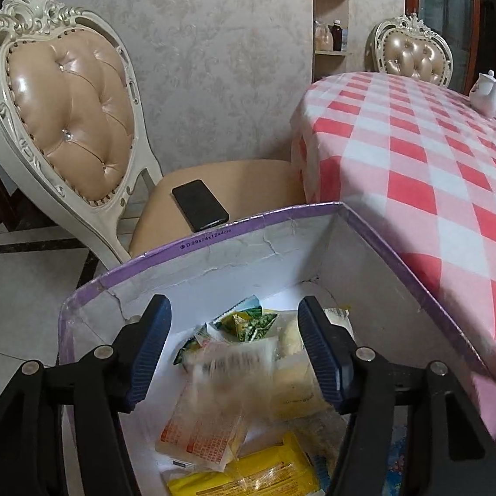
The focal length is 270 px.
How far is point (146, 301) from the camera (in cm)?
20.7
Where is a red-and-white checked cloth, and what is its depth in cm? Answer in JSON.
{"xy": [434, 173], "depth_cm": 24.4}
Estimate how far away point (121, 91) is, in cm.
50.9
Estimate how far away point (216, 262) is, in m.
0.22
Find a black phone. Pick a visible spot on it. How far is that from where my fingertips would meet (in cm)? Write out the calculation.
Where the fingertips would meet: at (232, 301), depth ≈ 13.1 cm
Black phone: at (198, 204), depth ≈ 58.0 cm
Ahead = object depth - fingertip depth = 58.0 - 13.1 = 44.9 cm
Right of the fingertips ≈ -7.7 cm
Down from the fingertips ≈ -9.3 cm
Distance = sqrt(ahead^2 + right^2 + down^2) = sqrt(44.9^2 + (-7.7)^2 + (-9.3)^2) = 46.5 cm
